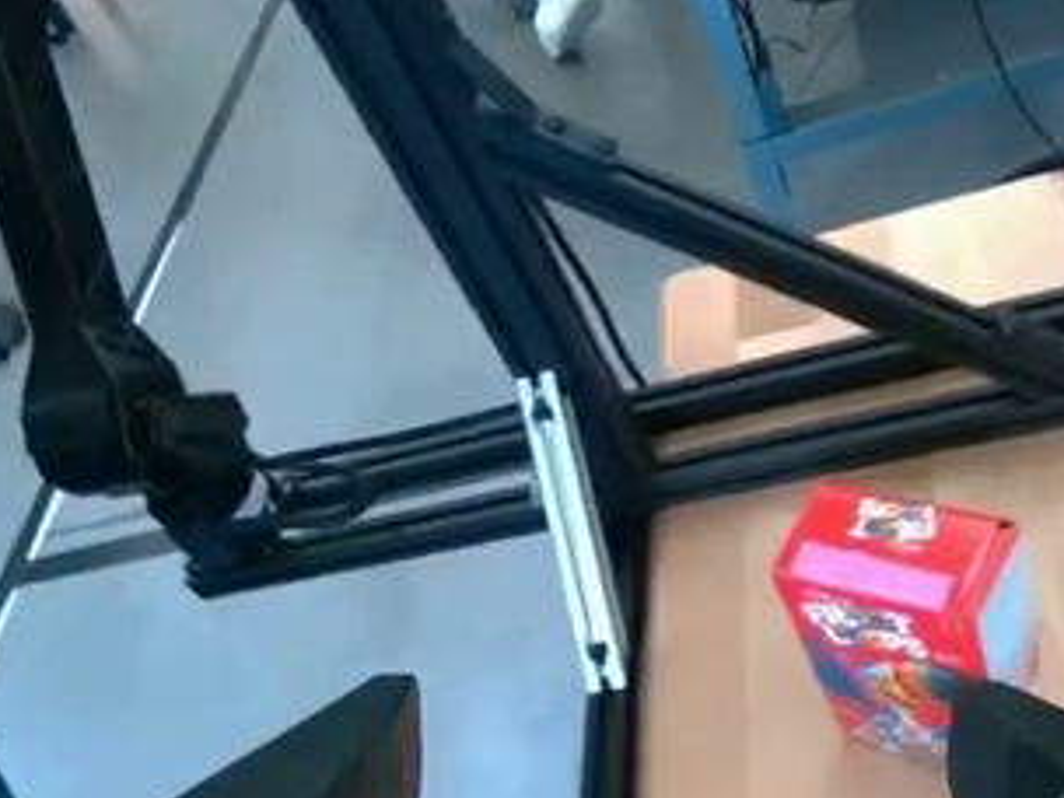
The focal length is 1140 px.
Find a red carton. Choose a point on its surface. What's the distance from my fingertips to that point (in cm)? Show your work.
Where the fingertips would meet: pixel (699, 729), depth ≈ 10.9 cm
Red carton: pixel (901, 575), depth ≈ 37.2 cm
Ahead = object depth − fingertip depth = 37.2 − 10.9 = 26.3 cm
Right of the fingertips ≈ 9.1 cm
Down from the fingertips ≈ -0.5 cm
Total distance = √(ahead² + right² + down²) = √(26.3² + 9.1² + (-0.5)²) = 27.8 cm
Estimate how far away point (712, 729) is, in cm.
51.0
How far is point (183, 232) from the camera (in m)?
2.980
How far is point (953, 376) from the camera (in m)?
0.568
